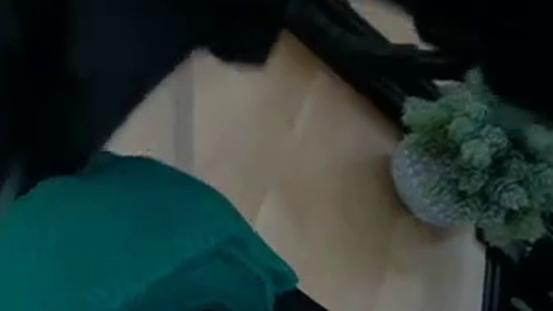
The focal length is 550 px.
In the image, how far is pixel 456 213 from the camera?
0.474 meters

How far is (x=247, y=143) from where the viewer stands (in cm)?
45.0

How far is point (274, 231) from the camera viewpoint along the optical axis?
426 mm

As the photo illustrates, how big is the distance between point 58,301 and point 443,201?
428 mm

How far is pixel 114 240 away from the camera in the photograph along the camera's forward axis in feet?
0.279

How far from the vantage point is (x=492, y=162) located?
0.453 metres

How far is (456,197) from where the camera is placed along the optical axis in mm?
465

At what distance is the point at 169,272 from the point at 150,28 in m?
0.036

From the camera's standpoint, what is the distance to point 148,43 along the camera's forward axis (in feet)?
0.259

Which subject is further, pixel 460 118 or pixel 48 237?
pixel 460 118

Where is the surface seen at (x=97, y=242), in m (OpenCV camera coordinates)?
(-0.029, 0.014, 0.085)

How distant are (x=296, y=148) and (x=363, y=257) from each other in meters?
0.107

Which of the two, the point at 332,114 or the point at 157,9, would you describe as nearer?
the point at 157,9

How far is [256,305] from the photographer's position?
3.30 inches

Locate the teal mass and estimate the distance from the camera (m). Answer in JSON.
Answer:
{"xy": [123, 296], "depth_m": 0.078}

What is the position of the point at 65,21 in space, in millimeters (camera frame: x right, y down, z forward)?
(-32, -21, 81)

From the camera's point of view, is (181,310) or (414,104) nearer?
(181,310)

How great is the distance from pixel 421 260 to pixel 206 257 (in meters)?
0.468
